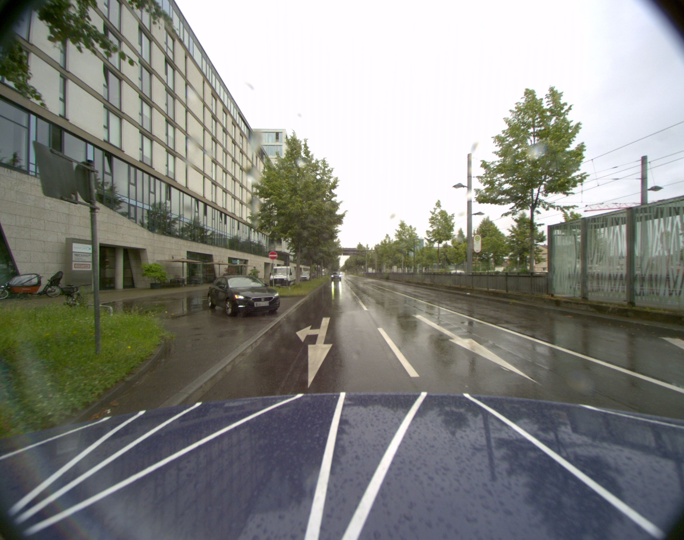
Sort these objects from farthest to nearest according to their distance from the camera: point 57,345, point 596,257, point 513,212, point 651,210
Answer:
point 513,212
point 596,257
point 651,210
point 57,345

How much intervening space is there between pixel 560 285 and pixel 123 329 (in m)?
13.1

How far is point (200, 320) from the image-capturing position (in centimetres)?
839

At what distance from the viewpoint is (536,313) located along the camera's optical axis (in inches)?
335

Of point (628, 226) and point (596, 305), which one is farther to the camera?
point (596, 305)

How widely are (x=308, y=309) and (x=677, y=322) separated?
10406 mm

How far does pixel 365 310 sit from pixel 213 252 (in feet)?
91.8

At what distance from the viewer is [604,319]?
6730 millimetres

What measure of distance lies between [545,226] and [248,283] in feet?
41.3

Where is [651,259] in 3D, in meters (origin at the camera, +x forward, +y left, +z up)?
(5.98, -7.68, 0.34)

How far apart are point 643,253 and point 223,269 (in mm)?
37319

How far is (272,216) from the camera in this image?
66.9ft

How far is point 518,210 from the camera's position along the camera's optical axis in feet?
34.9

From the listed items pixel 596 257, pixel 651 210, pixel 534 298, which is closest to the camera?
pixel 651 210

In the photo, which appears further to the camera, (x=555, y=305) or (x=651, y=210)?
(x=555, y=305)

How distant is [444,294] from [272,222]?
14.2m

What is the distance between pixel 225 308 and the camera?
8.36 meters

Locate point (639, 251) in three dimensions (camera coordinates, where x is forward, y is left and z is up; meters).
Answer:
(6.17, -7.60, 0.55)

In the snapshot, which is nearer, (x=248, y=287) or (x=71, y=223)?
(x=248, y=287)

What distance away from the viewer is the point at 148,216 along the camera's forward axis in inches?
824

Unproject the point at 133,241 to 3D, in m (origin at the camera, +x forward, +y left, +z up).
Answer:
(19.16, 16.75, 2.47)

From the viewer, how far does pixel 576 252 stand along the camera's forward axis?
29.2 ft

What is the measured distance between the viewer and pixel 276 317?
875 centimetres
